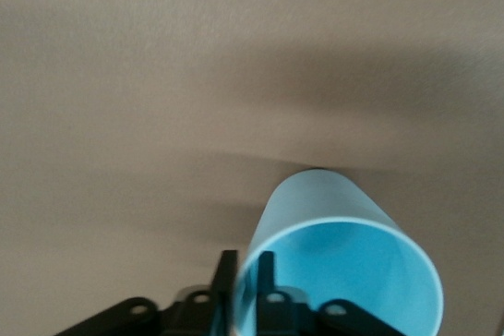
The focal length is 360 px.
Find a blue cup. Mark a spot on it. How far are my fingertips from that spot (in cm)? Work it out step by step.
Where the fingertips would meet: at (246, 286), depth ≈ 16.4 cm
Blue cup: at (336, 244), depth ≈ 21.4 cm
Forward = object depth - fingertip depth = 21.4 - 16.4 = 5.0 cm
Right of the fingertips ≈ 5.1 cm
Down from the fingertips ≈ -0.6 cm
Distance = sqrt(forward^2 + right^2 + down^2) = sqrt(5.0^2 + 5.1^2 + (-0.6)^2) = 7.2 cm
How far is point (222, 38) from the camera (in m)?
0.18
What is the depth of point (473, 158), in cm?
19.5
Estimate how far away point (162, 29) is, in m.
0.18
